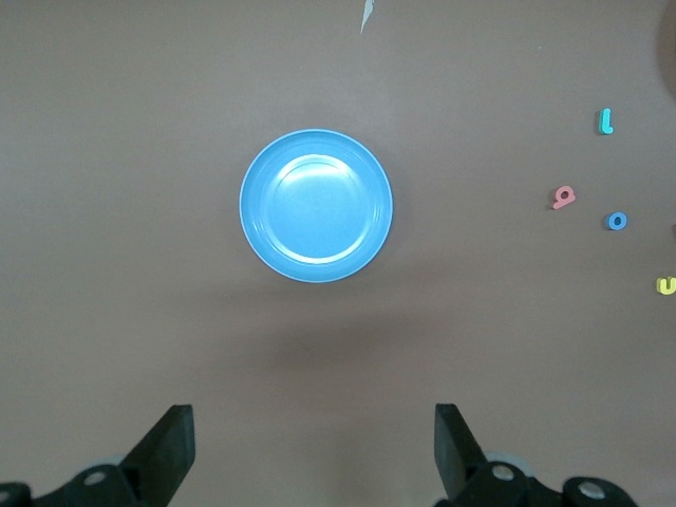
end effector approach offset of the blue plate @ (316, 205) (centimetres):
38.8
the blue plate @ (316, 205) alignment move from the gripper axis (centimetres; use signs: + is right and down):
(-2.3, -9.8)
